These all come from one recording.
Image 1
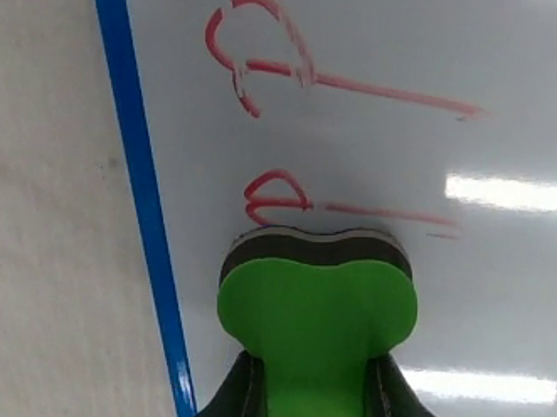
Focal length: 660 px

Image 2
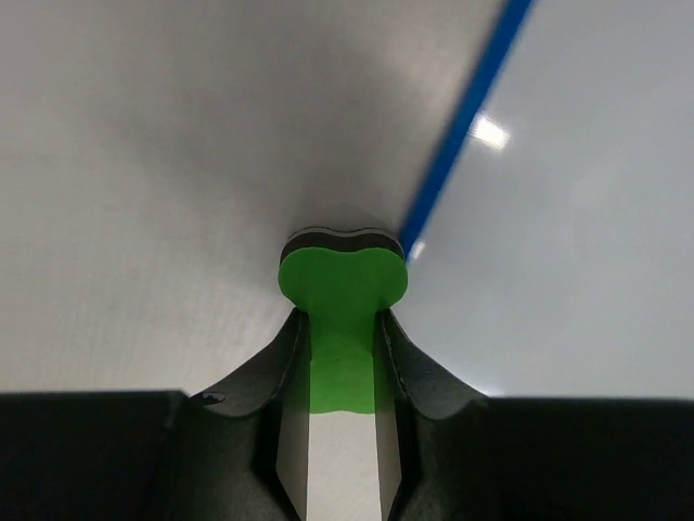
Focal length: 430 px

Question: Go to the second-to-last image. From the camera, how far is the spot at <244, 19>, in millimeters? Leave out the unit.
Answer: 132

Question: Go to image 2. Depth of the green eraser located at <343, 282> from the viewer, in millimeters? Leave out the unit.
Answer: 137

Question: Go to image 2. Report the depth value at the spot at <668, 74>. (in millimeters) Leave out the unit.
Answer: 122

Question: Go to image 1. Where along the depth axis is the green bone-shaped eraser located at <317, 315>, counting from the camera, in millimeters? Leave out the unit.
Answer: 135

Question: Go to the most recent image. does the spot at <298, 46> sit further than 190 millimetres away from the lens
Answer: No.

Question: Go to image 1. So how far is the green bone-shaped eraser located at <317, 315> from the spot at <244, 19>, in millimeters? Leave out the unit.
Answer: 60

